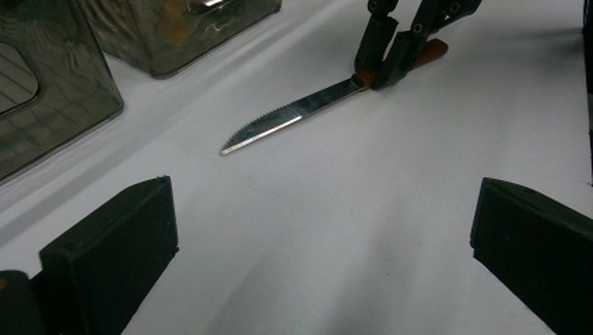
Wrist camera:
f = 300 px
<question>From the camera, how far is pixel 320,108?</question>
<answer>Roughly 0.202 metres from the viewpoint.</answer>
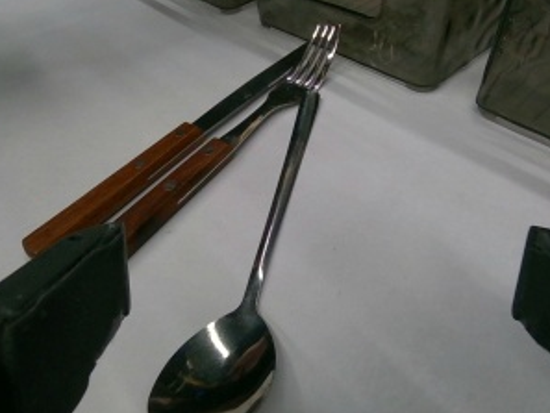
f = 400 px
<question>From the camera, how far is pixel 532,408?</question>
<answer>Roughly 0.115 metres from the viewpoint.</answer>
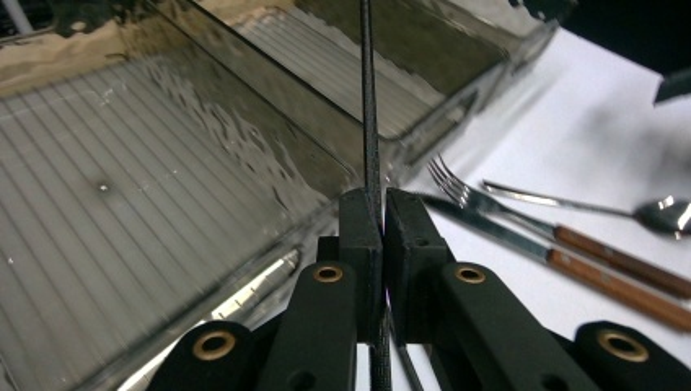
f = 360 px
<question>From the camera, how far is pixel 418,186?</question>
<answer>Roughly 0.266 metres from the viewpoint.</answer>
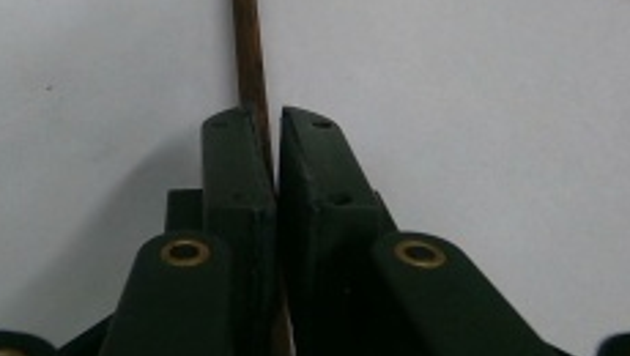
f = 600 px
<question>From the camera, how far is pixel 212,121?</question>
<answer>Roughly 0.096 metres from the viewpoint.</answer>
